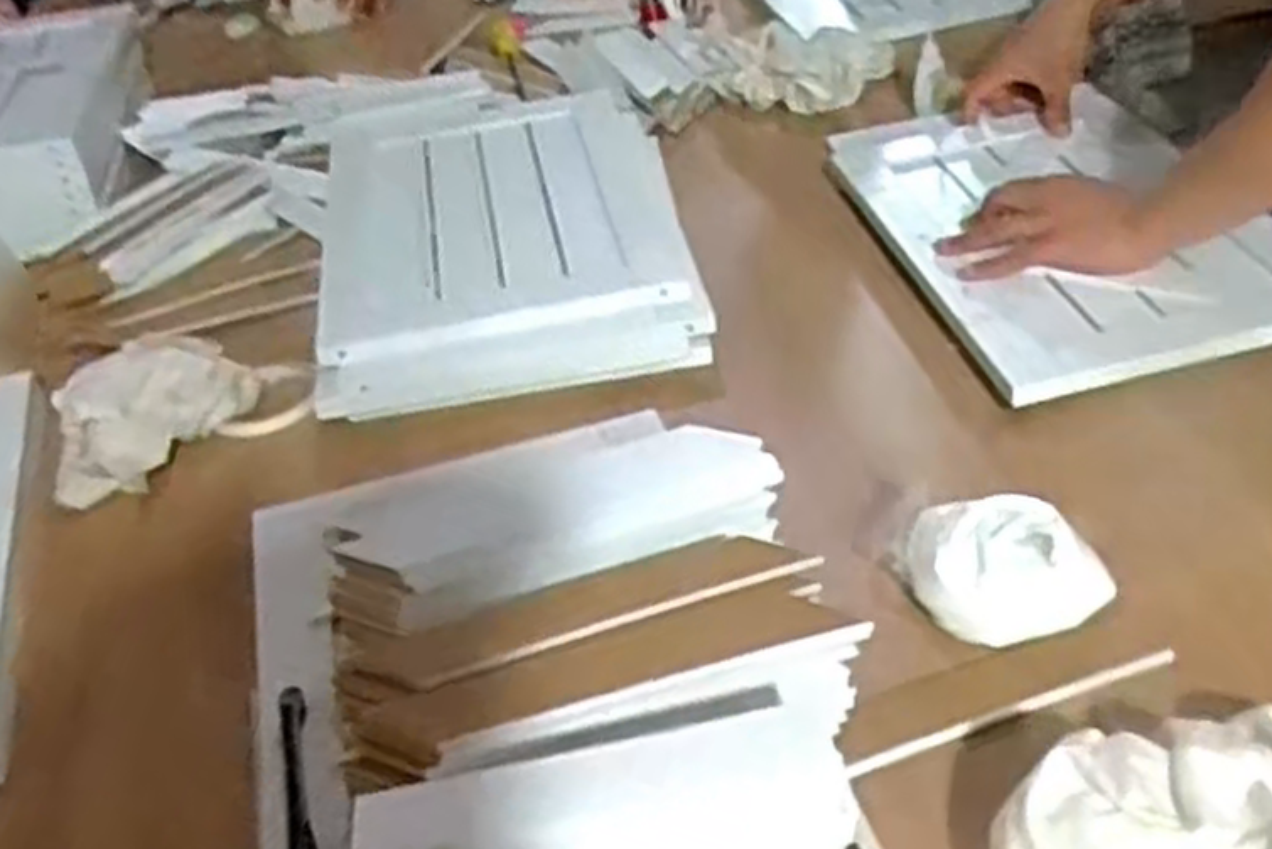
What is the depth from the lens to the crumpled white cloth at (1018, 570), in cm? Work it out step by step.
Edges: (895, 569), (1108, 569)
Real span parallel to the image plane ~ 11.9 cm
Apparent span = 1108 - 895 = 213 px
Focal length ~ 1330 px
Depth = focal length * real span / apparent span = 1330 * 11.9 / 213 = 74.3 cm
